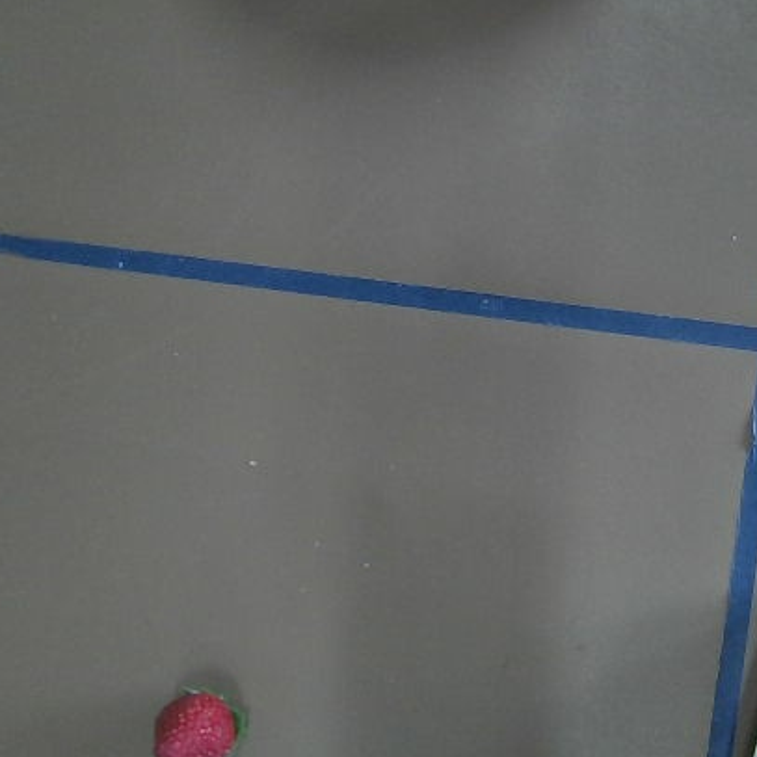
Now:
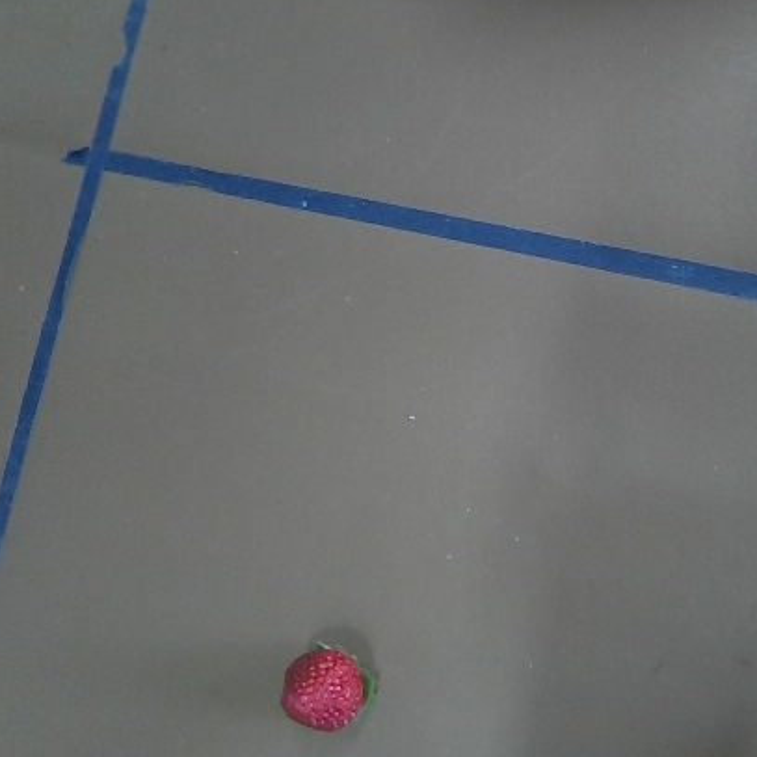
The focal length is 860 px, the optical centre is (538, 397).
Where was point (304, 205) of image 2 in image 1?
[120, 265]
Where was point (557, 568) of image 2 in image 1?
[406, 587]
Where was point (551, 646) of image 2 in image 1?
[408, 659]
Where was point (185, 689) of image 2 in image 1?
[53, 752]
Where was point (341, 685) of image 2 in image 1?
[211, 726]
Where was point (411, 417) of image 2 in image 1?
[253, 462]
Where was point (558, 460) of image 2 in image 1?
[398, 488]
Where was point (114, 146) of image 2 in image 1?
out of view
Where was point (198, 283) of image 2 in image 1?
[17, 351]
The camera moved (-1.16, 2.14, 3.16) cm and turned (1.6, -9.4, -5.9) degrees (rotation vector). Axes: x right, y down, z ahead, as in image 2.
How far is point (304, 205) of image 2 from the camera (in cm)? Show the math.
Same point in image 1: (120, 265)
Lens distortion: small
Corrected for the turn = (120, 265) rotated by (-1.6, 9.4, 5.9) degrees = (297, 264)
Parallax in y = 264 − 205 = 59 px
Pixels from centre = 264 − 397 = -133 px
Depth = (focal length × move down − pixels from centre × move ahead) / parallax = (860 × 2.14 − (-133) × 3.16) / 59 = (1840.4 − (-420.28)) / 59 = 2260.68 / 59 = 38.3 cm
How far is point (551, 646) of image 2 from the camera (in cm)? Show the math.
Same point in image 1: (408, 659)
Lens distortion: small
Corrected for the turn = (408, 659) rotated by (-1.6, 9.4, 5.9) degrees = (522, 674)
Parallax in x = 522 − 551 = -29 px
Pixels from centre = 522 − 538 = -16 px
Depth = (focal length × move right − pixels from centre × move ahead) / parallax = (860 × (-1.16) − (-16) × 3.16) / (-29) = (-997.6 − (-50.56)) / (-29) = -947.04 / (-29) = 32.7 cm
